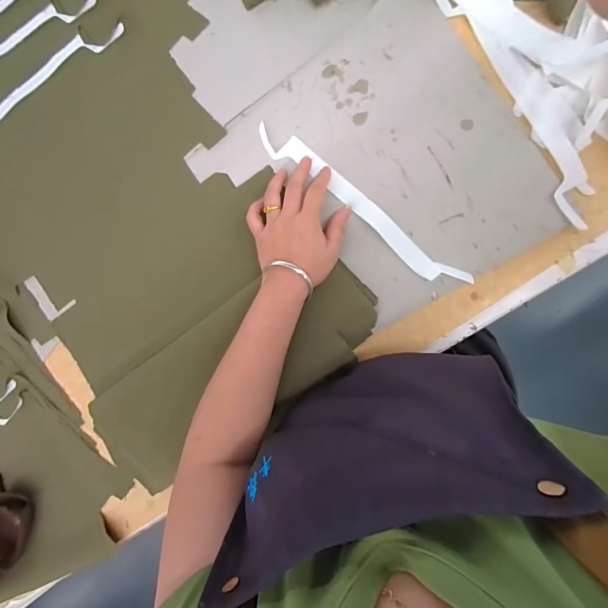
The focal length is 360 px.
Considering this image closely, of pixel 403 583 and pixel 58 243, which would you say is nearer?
pixel 403 583

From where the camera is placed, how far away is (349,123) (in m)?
0.417

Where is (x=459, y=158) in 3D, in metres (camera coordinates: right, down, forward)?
(0.173, -0.167, 0.409)

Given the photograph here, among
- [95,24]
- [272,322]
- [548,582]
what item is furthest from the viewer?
[95,24]

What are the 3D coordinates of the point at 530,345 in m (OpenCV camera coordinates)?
(0.659, 0.112, 1.130)

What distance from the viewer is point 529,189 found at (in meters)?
0.404

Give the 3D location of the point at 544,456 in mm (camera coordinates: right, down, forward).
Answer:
(133, 83, 220)

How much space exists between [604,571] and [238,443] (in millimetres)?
252

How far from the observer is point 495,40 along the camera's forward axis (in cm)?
39.5

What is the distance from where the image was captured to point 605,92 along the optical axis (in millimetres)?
378

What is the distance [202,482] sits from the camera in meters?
0.323

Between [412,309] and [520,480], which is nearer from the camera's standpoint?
[520,480]

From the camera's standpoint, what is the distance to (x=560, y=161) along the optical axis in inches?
15.69

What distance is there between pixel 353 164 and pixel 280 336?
0.218 metres

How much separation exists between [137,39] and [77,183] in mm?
200

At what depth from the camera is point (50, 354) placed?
47.1 cm

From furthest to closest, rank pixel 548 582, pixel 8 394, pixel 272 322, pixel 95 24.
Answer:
pixel 8 394, pixel 95 24, pixel 272 322, pixel 548 582

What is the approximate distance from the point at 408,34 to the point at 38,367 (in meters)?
0.623

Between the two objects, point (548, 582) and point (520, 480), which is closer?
point (548, 582)

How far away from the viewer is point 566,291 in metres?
1.097

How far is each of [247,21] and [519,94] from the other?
0.324 metres

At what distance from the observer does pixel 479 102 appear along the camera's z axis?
0.403m

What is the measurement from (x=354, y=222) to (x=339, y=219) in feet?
0.091
